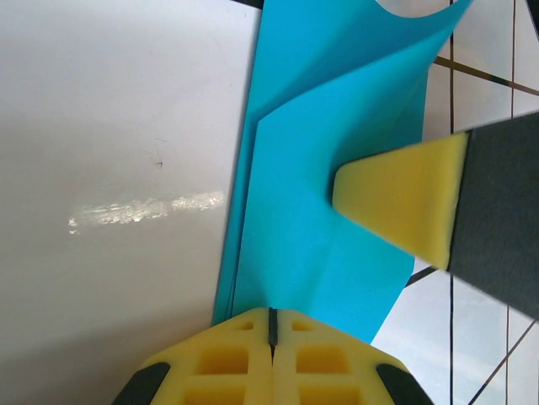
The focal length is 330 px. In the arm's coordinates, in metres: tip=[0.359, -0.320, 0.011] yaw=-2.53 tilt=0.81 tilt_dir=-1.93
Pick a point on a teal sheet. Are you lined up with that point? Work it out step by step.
Teal sheet: at (339, 80)
Where the gripper would land if it went straight down: (263, 321)
Gap right in the picture ≈ 0.027 m
Gap up in the picture ≈ 0.073 m
Picture right, in the arm's axes = (cos(yaw), sin(yaw)) = (cos(-2.53), sin(-2.53)) = (-0.819, -0.574)
Picture up, in the arm's axes = (-sin(yaw), cos(yaw)) = (0.574, -0.819)
Move = gap right × picture right + gap up × picture up = 0.027 × (-0.819, -0.574) + 0.073 × (0.574, -0.819) = (0.020, -0.075) m
New position = tip + move = (0.359, -0.320) + (0.020, -0.075) = (0.379, -0.395) m
Distance to move = √(0.020² + (-0.075)²) = 0.078 m
Lined up (within 0.02 m)? 0.078 ≥ 0.02, so no
